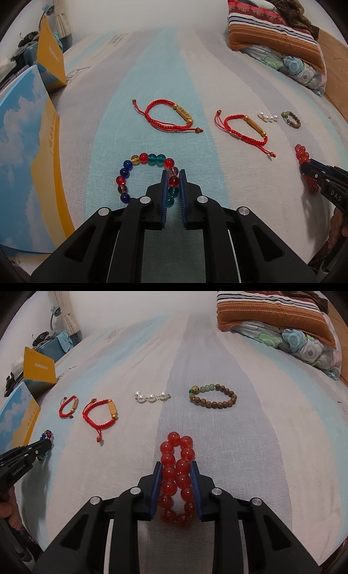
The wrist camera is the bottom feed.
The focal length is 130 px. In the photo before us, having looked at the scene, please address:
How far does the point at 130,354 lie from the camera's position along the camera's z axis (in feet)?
1.181

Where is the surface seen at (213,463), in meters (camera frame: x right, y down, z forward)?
(0.035, 0.030, 0.129)

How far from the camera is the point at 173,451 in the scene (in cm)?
13.5

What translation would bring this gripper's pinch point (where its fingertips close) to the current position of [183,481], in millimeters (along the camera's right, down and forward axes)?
(4, 5, -21)

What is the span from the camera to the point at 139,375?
244 millimetres

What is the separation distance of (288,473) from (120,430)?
21.1cm

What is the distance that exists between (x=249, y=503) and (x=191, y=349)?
0.396m

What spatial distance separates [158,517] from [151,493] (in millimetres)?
49

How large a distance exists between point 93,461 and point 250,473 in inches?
6.99

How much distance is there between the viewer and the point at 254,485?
110 mm

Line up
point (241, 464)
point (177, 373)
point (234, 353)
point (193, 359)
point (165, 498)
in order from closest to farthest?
point (165, 498)
point (241, 464)
point (177, 373)
point (193, 359)
point (234, 353)

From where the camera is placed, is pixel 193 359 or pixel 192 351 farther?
pixel 192 351

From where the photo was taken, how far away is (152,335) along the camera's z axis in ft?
1.685

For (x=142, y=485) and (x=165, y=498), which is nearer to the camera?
(x=142, y=485)

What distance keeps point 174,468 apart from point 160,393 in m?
0.125

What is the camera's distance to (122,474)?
12.7 cm

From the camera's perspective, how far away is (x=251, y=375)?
8.91 inches

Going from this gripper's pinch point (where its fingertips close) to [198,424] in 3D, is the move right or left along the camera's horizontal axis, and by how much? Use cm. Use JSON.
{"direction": "right", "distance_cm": 2.3}

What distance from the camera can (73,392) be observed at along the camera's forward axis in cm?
24.3

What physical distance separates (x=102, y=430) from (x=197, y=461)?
130 millimetres

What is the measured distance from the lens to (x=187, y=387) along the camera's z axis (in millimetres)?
202

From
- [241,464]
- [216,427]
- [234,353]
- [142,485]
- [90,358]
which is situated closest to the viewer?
[142,485]

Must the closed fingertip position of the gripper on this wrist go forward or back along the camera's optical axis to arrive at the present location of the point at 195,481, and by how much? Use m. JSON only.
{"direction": "back", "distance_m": 0.044}

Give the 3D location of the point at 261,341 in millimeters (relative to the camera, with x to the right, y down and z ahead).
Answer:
(427, -468, 462)

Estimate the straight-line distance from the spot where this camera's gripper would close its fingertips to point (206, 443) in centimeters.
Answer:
4.1

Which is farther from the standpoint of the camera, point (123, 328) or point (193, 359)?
point (123, 328)

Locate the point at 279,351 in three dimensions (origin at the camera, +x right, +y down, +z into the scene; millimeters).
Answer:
(488, -390, 410)
